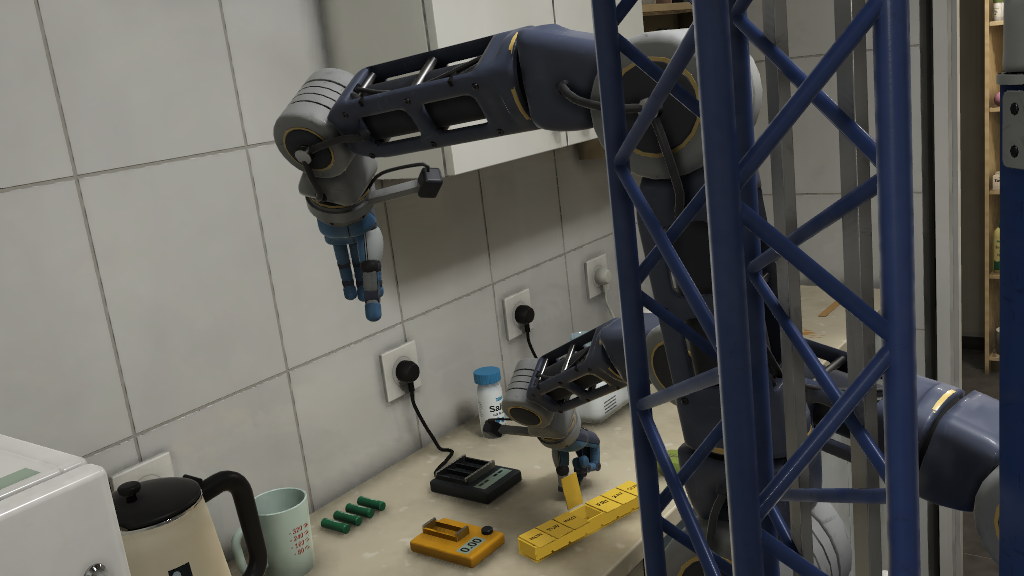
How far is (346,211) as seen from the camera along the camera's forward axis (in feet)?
2.839

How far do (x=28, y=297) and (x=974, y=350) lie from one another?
4.016m

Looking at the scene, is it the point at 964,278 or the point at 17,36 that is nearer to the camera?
the point at 17,36

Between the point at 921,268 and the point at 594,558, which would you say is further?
the point at 921,268

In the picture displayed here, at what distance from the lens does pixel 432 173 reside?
0.851 meters

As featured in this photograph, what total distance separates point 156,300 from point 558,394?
1.736 feet

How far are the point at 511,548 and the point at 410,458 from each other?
0.380 metres

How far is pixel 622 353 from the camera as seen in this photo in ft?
3.435

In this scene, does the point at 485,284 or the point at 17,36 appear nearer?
the point at 17,36

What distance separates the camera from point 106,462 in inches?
45.78

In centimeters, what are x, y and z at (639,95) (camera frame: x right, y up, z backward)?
(8.5, 12.8, -62.4)

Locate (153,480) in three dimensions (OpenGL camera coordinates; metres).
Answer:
(-0.403, -0.217, -1.058)

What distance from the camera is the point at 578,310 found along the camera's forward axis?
2.025 m

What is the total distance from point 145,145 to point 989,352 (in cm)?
361.5

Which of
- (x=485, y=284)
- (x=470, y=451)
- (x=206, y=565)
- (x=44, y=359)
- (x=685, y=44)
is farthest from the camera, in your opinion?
(x=485, y=284)

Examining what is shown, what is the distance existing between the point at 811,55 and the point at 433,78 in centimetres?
173.3

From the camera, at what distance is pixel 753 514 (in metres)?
0.285

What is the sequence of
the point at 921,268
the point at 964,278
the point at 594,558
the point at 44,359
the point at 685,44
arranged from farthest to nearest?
the point at 964,278, the point at 921,268, the point at 594,558, the point at 44,359, the point at 685,44

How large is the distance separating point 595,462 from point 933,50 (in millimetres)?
1313

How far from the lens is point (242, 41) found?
129.7cm

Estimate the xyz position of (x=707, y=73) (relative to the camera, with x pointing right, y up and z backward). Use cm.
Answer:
(5.3, 5.8, -25.5)

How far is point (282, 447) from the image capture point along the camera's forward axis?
4.546ft

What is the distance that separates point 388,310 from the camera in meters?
1.553
